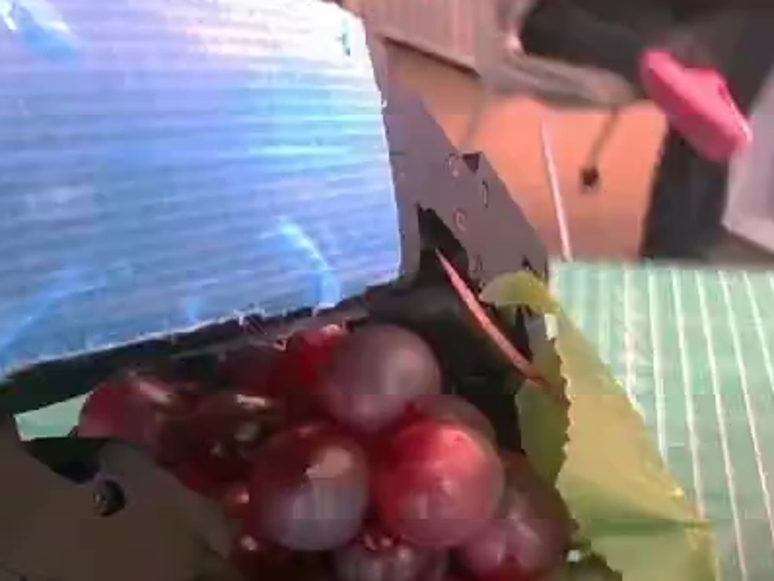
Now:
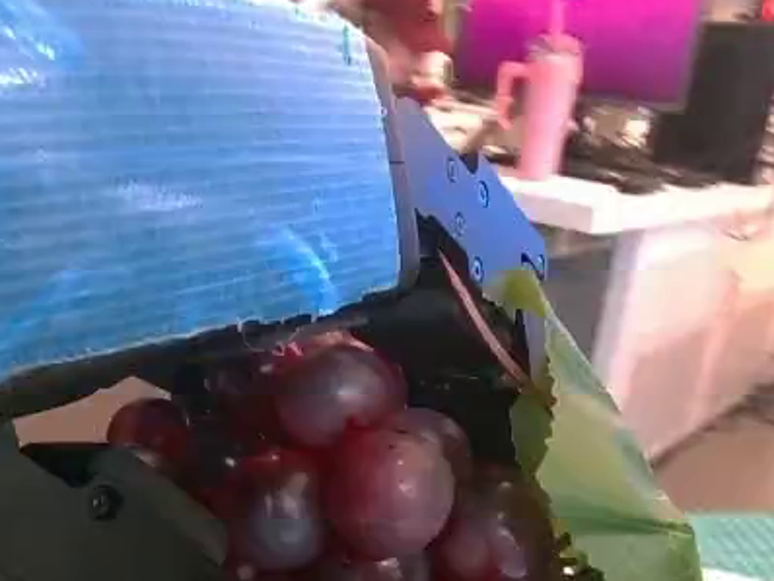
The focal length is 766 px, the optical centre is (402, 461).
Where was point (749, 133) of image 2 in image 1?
out of view
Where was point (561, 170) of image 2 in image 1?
out of view
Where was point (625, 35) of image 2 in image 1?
out of view
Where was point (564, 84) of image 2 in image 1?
out of view
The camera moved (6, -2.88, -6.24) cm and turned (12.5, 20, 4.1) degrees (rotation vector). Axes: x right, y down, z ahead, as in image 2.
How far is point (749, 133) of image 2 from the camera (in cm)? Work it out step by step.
Match in image 1: out of view, so can't triangulate
Depth ≈ 209.5 cm
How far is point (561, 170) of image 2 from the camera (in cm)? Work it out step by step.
Match in image 1: out of view, so can't triangulate
Depth ≈ 192.4 cm
